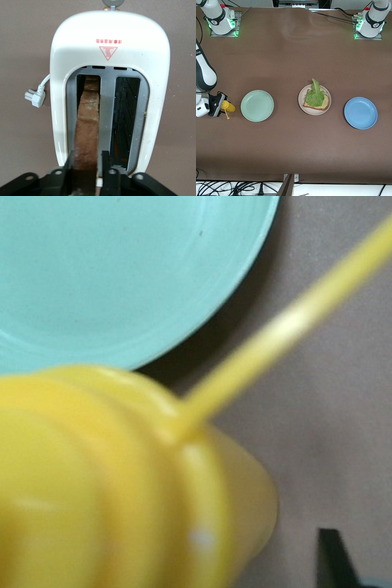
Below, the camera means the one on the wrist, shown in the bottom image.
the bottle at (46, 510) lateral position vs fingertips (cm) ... 1.6 left
